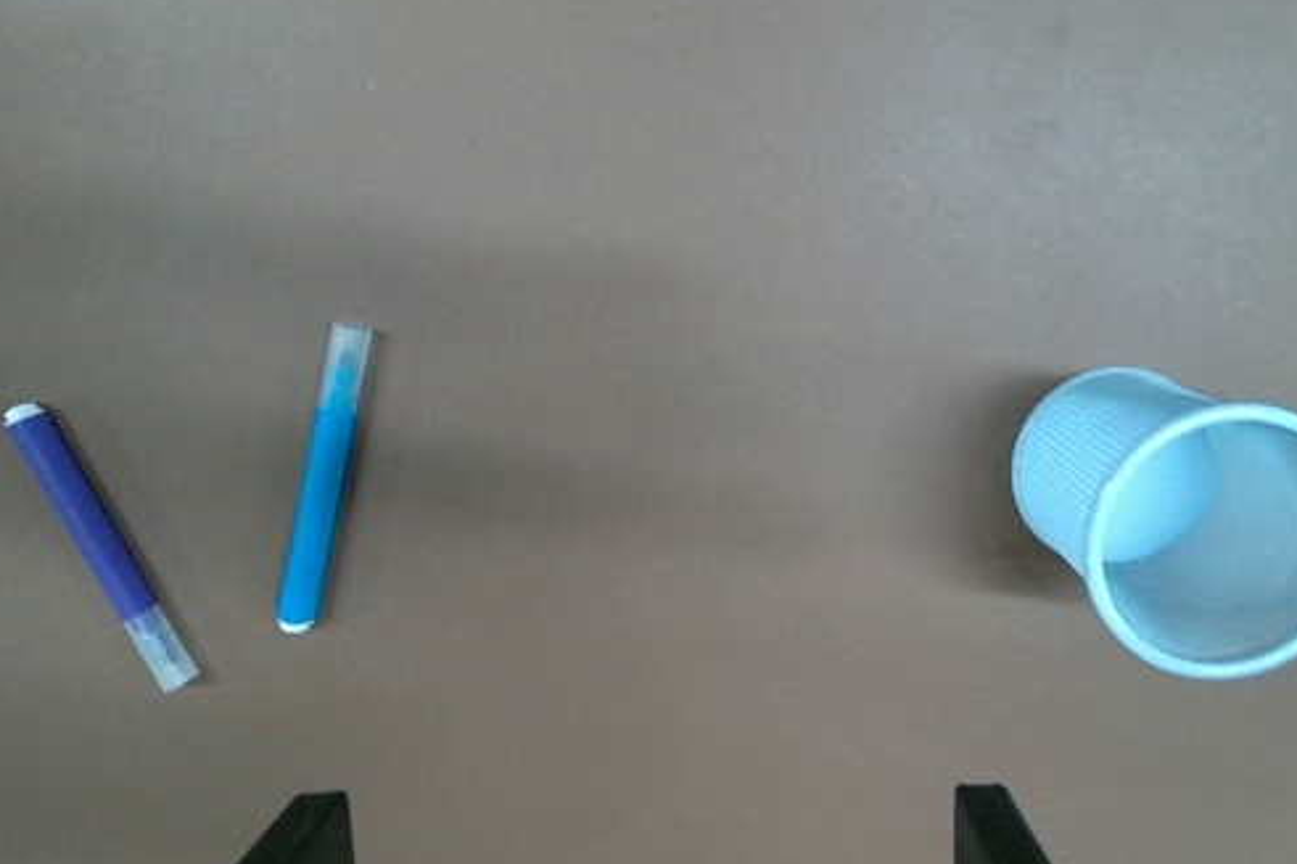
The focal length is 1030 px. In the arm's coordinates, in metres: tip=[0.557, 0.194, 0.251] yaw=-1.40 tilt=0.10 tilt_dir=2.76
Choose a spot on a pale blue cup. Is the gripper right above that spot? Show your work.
Pale blue cup: at (1211, 521)
Going straight down, the gripper lands at: (721, 454)
Error right in the image ~ 0.193 m
Error up in the image ~ -0.025 m
Image right, in the arm's axes = (cos(yaw), sin(yaw)) = (cos(-1.40), sin(-1.40)) = (0.170, -0.985)
Image up, in the arm's axes = (-sin(yaw), cos(yaw)) = (0.985, 0.170)
Move = error right * image right + error up * image up = 0.193 * (0.170, -0.985) + (-0.025) * (0.985, 0.170) = (0.008, -0.194) m
Goal = tip + move = (0.557, 0.194) + (0.008, -0.194) = (0.565, 0.000) m
Length of the move = sqrt(0.008**2 + (-0.194)**2) = 0.194 m
Lined up (within 0.02 m)? 0.194 >= 0.02, so no
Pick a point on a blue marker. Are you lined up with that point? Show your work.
Blue marker: at (350, 342)
Going straight down, the gripper lands at: (721, 454)
Error right in the image ~ -0.147 m
Error up in the image ~ 0.047 m
Image right, in the arm's axes = (cos(yaw), sin(yaw)) = (cos(-1.40), sin(-1.40)) = (0.170, -0.985)
Image up, in the arm's axes = (-sin(yaw), cos(yaw)) = (0.985, 0.170)
Move = error right * image right + error up * image up = -0.147 * (0.170, -0.985) + 0.047 * (0.985, 0.170) = (0.021, 0.153) m
Goal = tip + move = (0.557, 0.194) + (0.021, 0.153) = (0.578, 0.347) m
Length of the move = sqrt(0.021**2 + 0.153**2) = 0.154 m
Lined up (within 0.02 m)? 0.154 >= 0.02, so no
